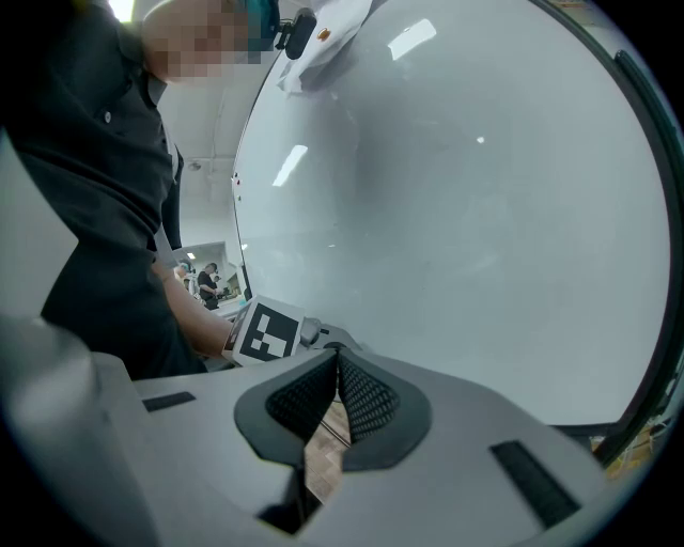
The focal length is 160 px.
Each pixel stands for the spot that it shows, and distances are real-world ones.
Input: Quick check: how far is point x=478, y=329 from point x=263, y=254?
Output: 571 millimeters.
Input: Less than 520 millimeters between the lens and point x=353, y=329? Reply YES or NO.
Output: YES.
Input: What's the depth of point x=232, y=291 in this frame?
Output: 3768 millimeters.
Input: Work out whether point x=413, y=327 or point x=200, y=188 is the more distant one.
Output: Point x=200, y=188.
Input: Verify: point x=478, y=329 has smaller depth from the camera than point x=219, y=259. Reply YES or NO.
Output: YES.
